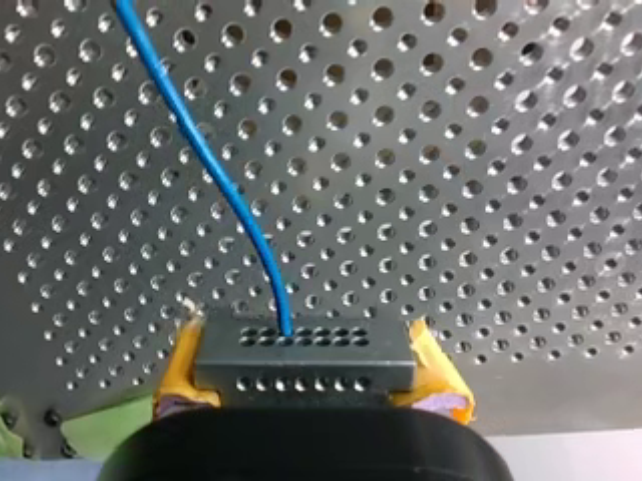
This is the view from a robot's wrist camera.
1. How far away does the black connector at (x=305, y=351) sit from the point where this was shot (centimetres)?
12 cm
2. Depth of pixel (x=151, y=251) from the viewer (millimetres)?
310 mm
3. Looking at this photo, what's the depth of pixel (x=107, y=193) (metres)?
0.29 m
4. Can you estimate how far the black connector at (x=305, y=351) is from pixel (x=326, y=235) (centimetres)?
19 cm
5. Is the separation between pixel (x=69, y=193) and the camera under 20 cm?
nope
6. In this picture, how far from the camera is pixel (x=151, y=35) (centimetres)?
25 cm
